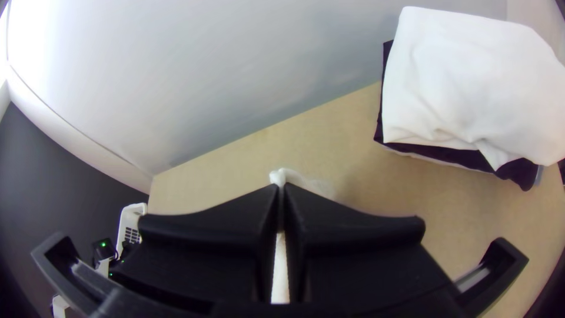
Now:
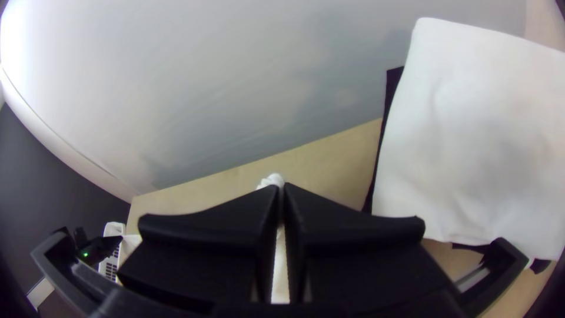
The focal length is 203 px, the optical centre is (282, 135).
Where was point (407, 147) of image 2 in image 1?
[399, 83]
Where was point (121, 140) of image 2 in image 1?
[143, 120]
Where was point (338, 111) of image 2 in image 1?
[345, 81]
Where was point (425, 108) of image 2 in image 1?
[407, 60]
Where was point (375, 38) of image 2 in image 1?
[373, 22]
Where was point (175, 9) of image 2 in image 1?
out of view
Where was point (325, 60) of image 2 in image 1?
[335, 40]
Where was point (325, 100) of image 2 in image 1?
[335, 73]
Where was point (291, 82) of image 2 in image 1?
[307, 57]
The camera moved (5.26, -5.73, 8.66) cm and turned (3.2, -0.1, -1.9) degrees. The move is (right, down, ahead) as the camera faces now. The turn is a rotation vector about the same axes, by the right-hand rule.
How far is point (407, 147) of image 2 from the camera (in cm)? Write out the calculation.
Match in image 1: (399, 83)
Lens distortion: too large to triangulate
Estimated depth ≈ 13.3 cm
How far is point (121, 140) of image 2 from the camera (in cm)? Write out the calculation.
Match in image 1: (143, 120)
Lens distortion: too large to triangulate
Estimated depth ≈ 56.2 cm
